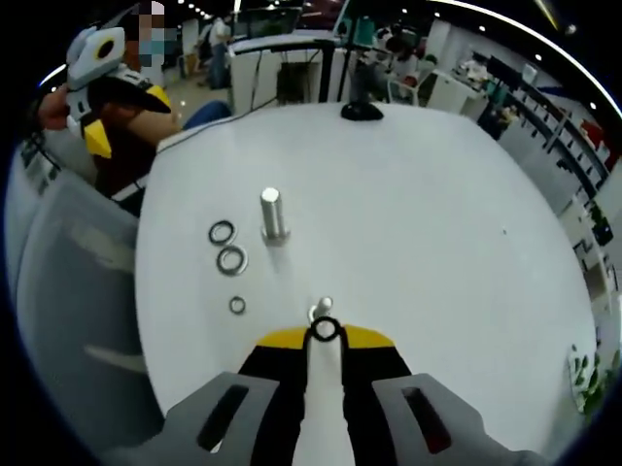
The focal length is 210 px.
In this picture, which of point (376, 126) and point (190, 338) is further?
point (376, 126)

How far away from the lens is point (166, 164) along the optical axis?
293mm

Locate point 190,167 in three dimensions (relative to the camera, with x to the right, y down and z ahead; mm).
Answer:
(-218, -120, 289)

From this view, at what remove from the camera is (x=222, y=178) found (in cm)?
27.8

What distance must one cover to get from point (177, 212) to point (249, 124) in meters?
0.244

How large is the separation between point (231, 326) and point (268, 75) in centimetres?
199.8

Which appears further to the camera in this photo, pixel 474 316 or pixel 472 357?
pixel 474 316

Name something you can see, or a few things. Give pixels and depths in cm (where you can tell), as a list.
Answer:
- small washer [325,330]
- small bolt [323,309]: 14.7 cm

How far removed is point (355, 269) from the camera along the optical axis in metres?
0.219

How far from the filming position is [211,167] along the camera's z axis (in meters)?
0.290

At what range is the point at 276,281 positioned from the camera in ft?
0.671

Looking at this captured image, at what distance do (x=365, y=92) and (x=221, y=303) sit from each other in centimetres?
206.6

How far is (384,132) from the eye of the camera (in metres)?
0.393

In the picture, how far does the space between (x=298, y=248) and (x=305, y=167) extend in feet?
0.455

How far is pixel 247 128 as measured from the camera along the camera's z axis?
0.359 m

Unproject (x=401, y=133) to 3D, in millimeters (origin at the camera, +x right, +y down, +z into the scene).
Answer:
(194, -240, 404)

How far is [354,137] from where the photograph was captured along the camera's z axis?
1.194ft
